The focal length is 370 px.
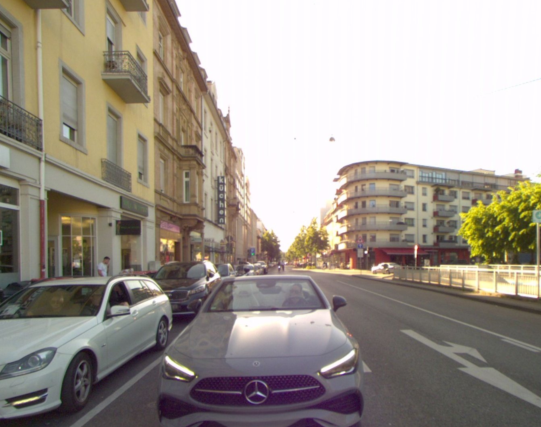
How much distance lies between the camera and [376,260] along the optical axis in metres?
60.3

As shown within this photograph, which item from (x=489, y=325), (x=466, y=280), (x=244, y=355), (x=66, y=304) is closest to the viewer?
(x=244, y=355)

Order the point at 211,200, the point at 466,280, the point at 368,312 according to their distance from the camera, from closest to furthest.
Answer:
1. the point at 368,312
2. the point at 466,280
3. the point at 211,200

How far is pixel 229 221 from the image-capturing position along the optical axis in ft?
150

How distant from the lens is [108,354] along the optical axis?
455cm

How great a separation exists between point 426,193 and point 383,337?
63477mm

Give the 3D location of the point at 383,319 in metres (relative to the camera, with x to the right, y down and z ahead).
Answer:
(3.17, 2.97, 9.85)

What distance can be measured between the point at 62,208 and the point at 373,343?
1213cm

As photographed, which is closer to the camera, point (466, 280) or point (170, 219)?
point (466, 280)

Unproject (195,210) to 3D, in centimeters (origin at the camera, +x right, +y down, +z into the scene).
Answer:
(-481, -8, 2425)

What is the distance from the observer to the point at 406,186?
63619 millimetres

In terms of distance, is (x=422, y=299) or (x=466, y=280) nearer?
(x=422, y=299)

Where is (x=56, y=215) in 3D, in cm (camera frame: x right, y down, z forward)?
(-776, 13, 1380)

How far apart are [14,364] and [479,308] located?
13.2m

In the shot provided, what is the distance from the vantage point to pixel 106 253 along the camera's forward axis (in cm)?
1453

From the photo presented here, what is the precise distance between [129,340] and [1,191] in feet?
23.3

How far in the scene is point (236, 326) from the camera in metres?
4.07

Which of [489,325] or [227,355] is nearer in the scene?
[227,355]

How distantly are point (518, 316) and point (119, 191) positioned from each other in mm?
14962

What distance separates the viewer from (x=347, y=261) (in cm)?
6912

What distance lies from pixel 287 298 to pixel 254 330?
4.65ft

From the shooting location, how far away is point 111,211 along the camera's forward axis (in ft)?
48.1

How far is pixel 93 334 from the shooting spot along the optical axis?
4.43 meters
